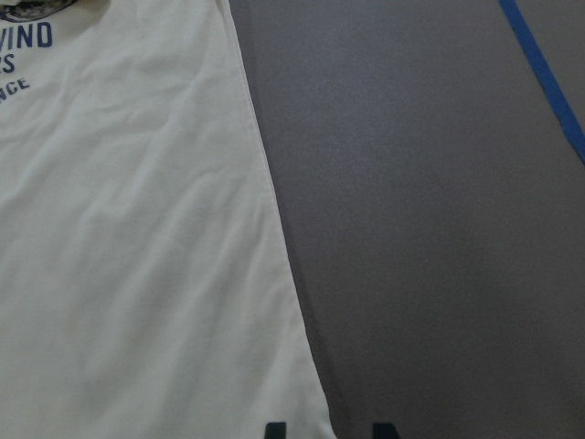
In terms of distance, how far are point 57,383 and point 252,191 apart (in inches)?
4.64

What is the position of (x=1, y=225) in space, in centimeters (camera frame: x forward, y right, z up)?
(20.5, -14.2, -0.4)

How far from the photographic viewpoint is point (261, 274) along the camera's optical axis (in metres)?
0.191

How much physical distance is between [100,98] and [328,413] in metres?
0.204

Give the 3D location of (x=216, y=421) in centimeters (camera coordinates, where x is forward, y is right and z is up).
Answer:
(16.5, -3.0, -7.9)

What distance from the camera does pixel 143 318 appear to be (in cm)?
18.4

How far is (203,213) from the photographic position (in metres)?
0.206

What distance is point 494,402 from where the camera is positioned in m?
0.168

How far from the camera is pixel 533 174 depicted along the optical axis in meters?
0.210

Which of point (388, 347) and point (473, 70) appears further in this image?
point (473, 70)

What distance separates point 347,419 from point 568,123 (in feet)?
0.613

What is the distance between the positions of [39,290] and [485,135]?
0.230m

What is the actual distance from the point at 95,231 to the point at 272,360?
105 millimetres

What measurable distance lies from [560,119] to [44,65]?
0.293 metres

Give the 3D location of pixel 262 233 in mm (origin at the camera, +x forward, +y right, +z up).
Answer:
(200, -15, -7)

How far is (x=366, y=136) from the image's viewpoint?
0.223 meters

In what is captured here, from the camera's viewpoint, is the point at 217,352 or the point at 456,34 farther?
the point at 456,34

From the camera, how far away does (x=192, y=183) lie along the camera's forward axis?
0.699 ft

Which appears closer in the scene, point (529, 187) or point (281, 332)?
point (281, 332)

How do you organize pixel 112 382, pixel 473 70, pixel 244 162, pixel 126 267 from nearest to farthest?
pixel 112 382 → pixel 126 267 → pixel 244 162 → pixel 473 70

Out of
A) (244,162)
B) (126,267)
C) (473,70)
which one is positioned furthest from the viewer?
(473,70)

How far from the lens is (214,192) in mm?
210

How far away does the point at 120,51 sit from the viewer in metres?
0.254
